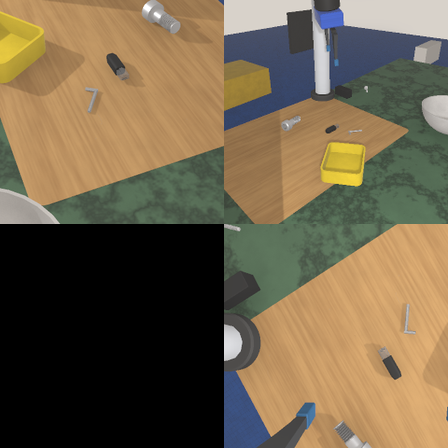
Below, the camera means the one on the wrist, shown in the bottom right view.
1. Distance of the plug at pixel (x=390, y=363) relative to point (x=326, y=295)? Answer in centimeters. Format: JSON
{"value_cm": 13.9}
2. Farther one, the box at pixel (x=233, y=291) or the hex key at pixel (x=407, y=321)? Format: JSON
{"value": "box"}
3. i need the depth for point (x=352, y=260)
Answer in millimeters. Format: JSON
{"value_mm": 395}
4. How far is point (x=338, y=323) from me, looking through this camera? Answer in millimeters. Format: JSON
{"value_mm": 403}
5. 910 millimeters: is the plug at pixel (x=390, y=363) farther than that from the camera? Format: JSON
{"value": false}
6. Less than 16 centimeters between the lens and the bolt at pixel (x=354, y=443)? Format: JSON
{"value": false}
